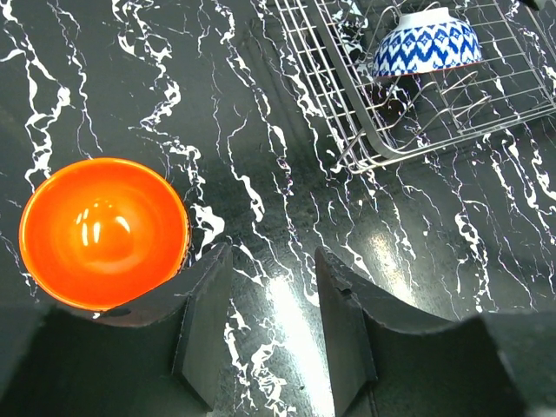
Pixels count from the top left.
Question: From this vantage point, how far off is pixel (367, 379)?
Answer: 0.066m

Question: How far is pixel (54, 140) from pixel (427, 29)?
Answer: 0.382m

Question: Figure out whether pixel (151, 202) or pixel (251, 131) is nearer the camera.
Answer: Pixel (151, 202)

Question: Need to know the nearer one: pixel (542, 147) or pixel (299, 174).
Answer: Pixel (299, 174)

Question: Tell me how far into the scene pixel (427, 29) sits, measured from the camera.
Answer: 0.333m

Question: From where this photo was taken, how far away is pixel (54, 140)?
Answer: 0.324m

